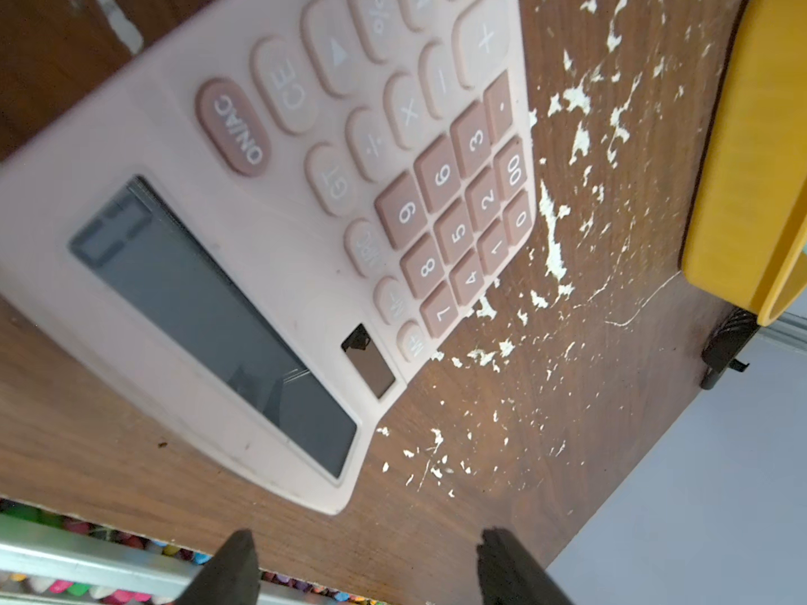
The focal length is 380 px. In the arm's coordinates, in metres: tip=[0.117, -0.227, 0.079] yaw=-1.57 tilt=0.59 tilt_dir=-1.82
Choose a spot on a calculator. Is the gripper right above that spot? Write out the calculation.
Calculator: pixel (256, 224)
Where the gripper would land: (311, 463)
Offset right in the picture ~ -0.002 m
Offset up in the picture ~ 0.066 m
Picture right, in the arm's axes = (cos(yaw), sin(yaw)) = (cos(-1.57), sin(-1.57)) = (0.001, -1.000)
Picture up, in the arm's axes = (-sin(yaw), cos(yaw)) = (1.000, 0.001)
Move = offset right * picture right + offset up * picture up = -0.002 * (0.001, -1.000) + 0.066 * (1.000, 0.001) = (0.066, 0.002) m
Goal = tip + move = (0.117, -0.227) + (0.066, 0.002) = (0.183, -0.225) m
Distance to move = sqrt(0.066**2 + 0.002**2) = 0.066 m
Lined up (within 0.02 m)? 0.066 >= 0.02, so no
